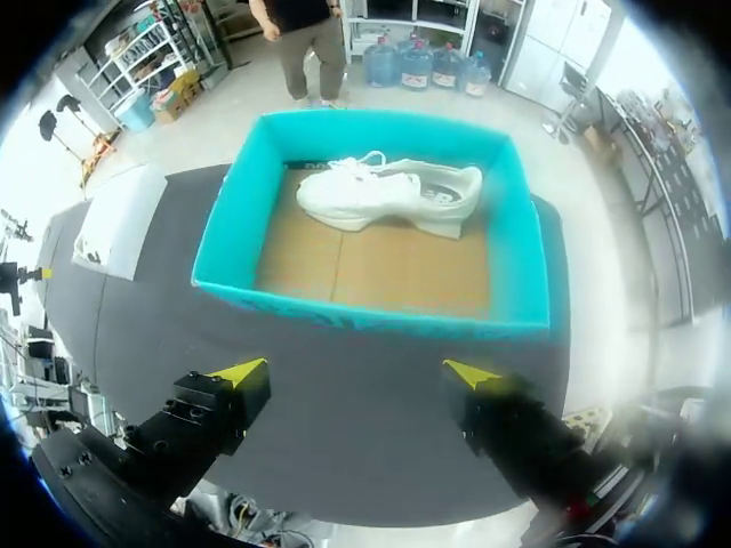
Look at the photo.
**Question:** Compared to the surface at (x=425, y=300), how much farther from the lens is the surface at (x=379, y=97)? Report lengths in cm.
**Answer:** ~119.3 centimetres

**Question:** Distance of the surface at (x=387, y=101) from the lens? Report lengths in cm.
**Answer:** ~153.4 centimetres

**Question:** Which object has the greater depth, the shoe at (x=388, y=193) or the surface at (x=439, y=105)?
**Answer:** The surface at (x=439, y=105)

**Question:** Not the pixel distance, the real one: how far is the surface at (x=379, y=97) from the shoe at (x=388, y=193)? Report lengths in cm.
**Answer:** ~182.6 centimetres

